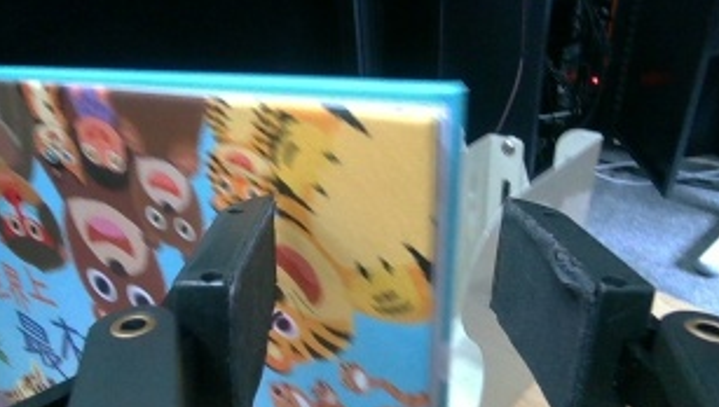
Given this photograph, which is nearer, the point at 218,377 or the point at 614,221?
the point at 218,377

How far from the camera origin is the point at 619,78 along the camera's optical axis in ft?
6.279

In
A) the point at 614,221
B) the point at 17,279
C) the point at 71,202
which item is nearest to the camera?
the point at 71,202

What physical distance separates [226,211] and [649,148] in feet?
6.120

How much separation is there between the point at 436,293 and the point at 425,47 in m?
1.594

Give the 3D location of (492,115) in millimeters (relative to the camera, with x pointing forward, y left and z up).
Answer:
(1576, -404, 267)

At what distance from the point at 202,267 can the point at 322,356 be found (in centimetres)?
6.3

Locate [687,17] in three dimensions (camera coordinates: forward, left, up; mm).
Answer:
(1438, -896, 510)

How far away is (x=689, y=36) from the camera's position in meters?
1.426

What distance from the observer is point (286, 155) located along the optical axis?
0.088 metres

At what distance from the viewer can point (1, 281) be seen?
20.1 centimetres

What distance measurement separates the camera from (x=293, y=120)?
8.9 centimetres

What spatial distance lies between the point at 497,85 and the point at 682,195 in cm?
77.9

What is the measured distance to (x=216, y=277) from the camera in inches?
2.69

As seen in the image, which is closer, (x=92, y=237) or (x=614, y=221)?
(x=92, y=237)

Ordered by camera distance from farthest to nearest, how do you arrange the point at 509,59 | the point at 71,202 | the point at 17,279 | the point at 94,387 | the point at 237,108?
1. the point at 509,59
2. the point at 17,279
3. the point at 71,202
4. the point at 237,108
5. the point at 94,387

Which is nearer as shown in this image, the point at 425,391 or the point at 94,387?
the point at 94,387

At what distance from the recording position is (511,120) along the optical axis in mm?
1563

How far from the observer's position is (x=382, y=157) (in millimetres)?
95

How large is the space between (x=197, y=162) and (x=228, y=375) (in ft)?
0.146

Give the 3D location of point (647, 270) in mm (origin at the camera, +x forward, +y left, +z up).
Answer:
(1409, -781, -182)

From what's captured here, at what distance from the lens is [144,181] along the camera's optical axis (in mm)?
115

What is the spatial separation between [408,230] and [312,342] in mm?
39
